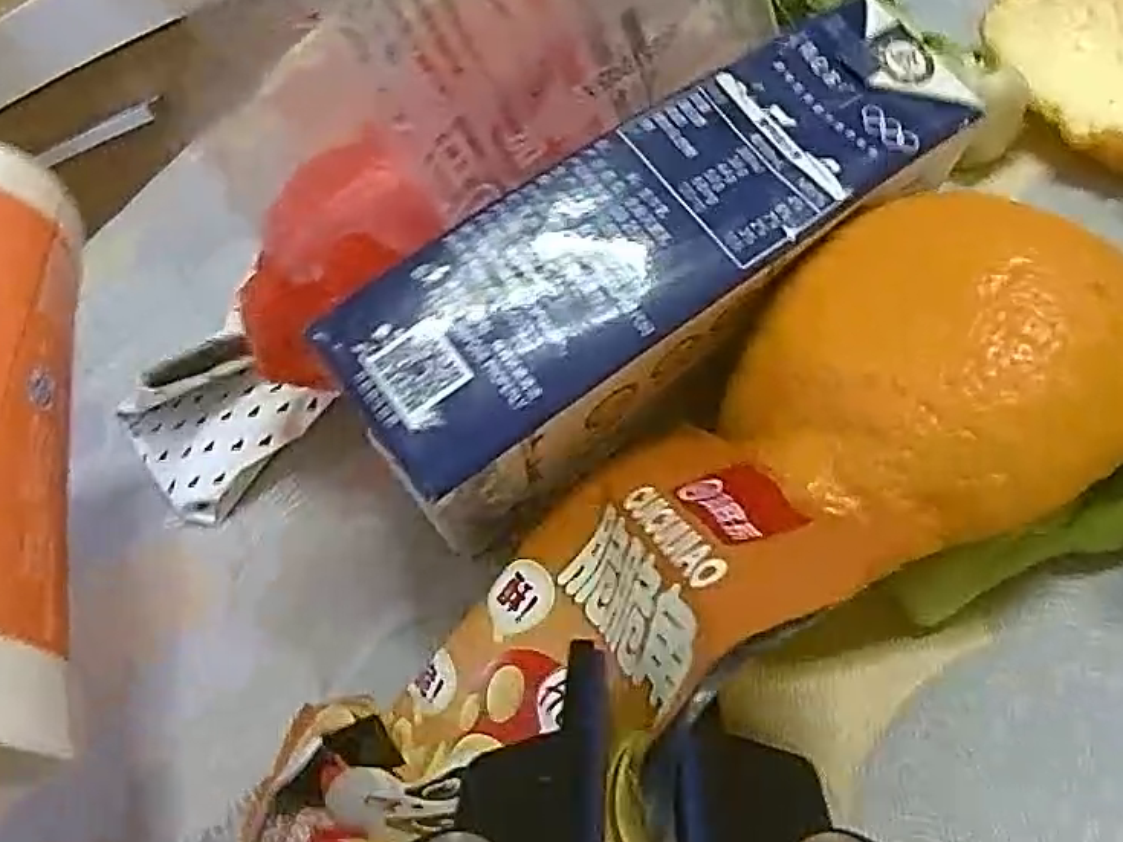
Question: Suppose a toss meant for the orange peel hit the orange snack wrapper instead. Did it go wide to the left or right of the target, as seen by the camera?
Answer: Left

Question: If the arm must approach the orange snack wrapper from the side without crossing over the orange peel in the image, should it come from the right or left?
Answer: Left

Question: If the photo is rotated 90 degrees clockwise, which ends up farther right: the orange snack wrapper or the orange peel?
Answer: The orange peel

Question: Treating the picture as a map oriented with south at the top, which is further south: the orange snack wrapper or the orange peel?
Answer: The orange peel

